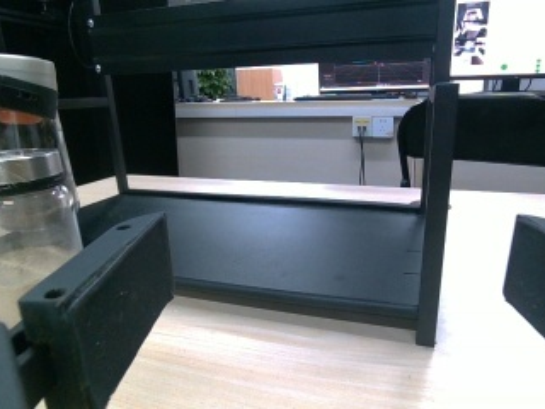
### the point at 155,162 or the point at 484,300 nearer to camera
the point at 484,300

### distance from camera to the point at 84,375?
2.5 inches

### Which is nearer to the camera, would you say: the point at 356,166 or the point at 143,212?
the point at 143,212

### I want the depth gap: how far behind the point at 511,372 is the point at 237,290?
3.4 inches

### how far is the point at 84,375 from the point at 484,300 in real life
11.9 inches

